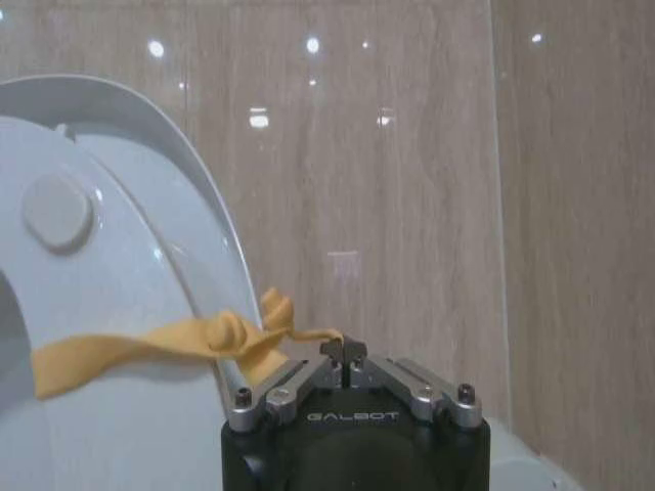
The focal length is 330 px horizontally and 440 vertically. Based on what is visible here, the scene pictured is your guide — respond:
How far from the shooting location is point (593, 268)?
1.201 feet

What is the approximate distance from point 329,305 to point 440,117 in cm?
26.9

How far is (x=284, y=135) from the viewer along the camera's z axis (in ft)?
1.595

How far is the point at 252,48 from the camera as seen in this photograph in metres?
0.499

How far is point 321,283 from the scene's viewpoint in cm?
46.0

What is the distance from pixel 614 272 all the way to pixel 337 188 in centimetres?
32.8

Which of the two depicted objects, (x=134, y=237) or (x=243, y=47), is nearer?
(x=134, y=237)

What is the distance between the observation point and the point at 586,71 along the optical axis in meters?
0.373

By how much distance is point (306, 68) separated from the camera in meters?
0.499

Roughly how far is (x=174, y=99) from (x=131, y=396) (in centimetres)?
43.1

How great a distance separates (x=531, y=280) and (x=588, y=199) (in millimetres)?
119

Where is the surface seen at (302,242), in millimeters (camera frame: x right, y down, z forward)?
(-41, -7, 467)

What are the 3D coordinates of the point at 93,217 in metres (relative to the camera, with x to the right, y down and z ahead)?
(-0.123, -0.012, 0.169)

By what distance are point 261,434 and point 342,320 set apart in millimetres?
341

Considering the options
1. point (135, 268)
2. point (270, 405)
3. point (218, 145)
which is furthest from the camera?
point (218, 145)

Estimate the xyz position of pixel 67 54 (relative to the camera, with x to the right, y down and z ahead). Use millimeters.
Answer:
(-395, -218, 489)

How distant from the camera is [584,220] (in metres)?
0.377

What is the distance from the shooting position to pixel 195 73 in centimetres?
49.3

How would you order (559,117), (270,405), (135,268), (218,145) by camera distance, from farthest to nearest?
1. (218,145)
2. (559,117)
3. (135,268)
4. (270,405)

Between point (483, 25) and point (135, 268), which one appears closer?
point (135, 268)

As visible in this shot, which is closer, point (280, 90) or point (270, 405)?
point (270, 405)

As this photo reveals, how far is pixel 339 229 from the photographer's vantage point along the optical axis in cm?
47.0

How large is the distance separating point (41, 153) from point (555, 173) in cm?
51.4
